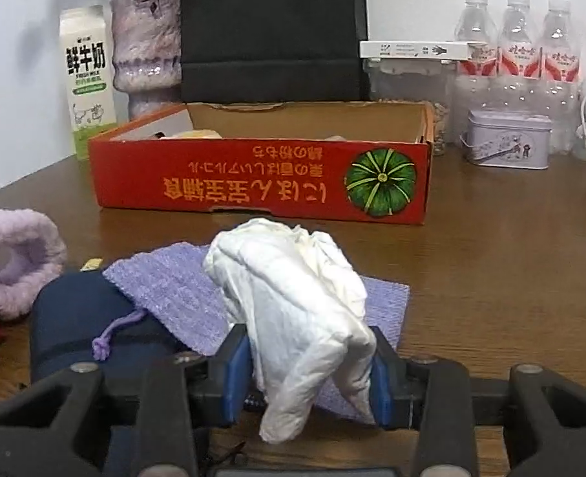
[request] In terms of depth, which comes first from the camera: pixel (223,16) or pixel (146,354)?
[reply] pixel (146,354)
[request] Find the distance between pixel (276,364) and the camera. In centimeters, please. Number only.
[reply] 12.1
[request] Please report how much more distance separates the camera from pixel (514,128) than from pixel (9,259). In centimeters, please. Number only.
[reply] 25.7
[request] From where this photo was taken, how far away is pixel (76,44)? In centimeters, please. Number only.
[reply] 61.3
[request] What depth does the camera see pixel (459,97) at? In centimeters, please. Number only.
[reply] 60.2
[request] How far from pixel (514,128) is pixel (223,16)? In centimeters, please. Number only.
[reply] 40.8
